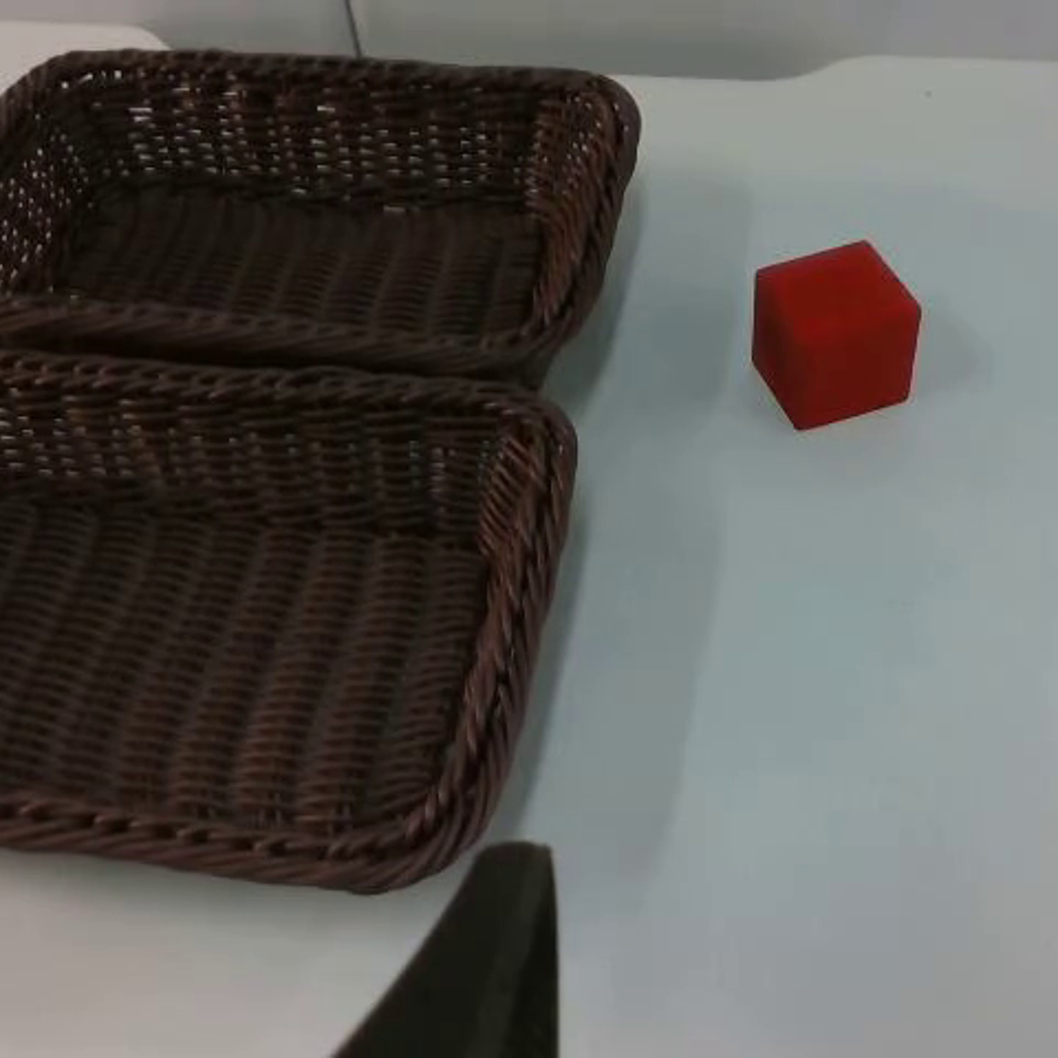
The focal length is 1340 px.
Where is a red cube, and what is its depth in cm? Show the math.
Location: (834, 314)
Opposite edges: (754, 356), (921, 312)
Size in pixels = √((921 - 754)² + (356 - 312)²) = 173 px
True size ≈ 7.1 cm
Distance = focal length · true size / size in pixels = 1340 · 7.1 / 173 = 55.0 cm
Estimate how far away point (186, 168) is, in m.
0.65
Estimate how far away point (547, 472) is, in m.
0.45
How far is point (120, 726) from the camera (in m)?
0.45
